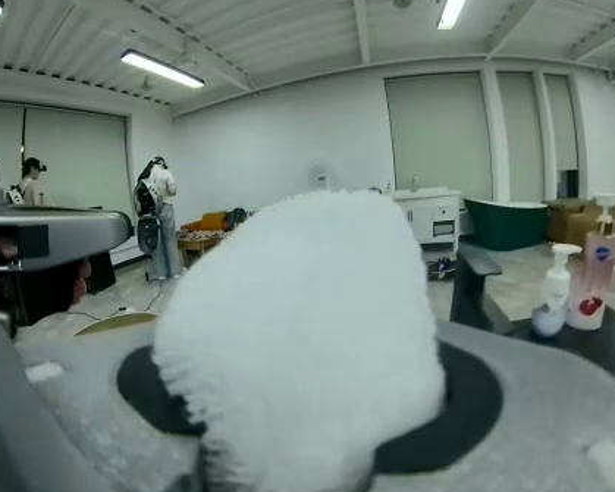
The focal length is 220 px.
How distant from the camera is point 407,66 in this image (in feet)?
7.937

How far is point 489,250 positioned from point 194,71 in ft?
15.711

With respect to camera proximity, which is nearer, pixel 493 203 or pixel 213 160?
pixel 493 203

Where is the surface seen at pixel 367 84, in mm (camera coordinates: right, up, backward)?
(911, 2321, -2655)

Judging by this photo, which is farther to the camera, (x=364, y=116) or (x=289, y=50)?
(x=364, y=116)

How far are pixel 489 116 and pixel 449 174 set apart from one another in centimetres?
108.0

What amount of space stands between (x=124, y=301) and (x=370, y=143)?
146.99 inches

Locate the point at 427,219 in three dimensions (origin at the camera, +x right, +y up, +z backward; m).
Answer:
(1.508, 0.287, -2.599)

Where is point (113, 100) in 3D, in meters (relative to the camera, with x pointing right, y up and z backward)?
(-3.161, 2.165, -2.373)

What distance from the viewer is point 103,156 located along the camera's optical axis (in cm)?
262.0

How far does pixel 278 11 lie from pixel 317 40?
0.763 meters

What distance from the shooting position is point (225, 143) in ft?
11.556

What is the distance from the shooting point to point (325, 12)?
1514 mm

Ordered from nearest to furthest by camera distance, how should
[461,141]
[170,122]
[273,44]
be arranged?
1. [273,44]
2. [461,141]
3. [170,122]

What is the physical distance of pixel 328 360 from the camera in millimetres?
66

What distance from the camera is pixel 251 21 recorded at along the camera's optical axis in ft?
5.073

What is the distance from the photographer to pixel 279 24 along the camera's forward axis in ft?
5.436

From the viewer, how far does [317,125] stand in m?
3.035

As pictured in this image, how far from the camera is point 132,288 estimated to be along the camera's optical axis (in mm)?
2412

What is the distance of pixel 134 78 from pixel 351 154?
3.523 meters

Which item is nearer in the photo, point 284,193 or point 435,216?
point 435,216

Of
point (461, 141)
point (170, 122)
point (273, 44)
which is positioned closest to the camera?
point (273, 44)

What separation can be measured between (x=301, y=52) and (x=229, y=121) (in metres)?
1.773
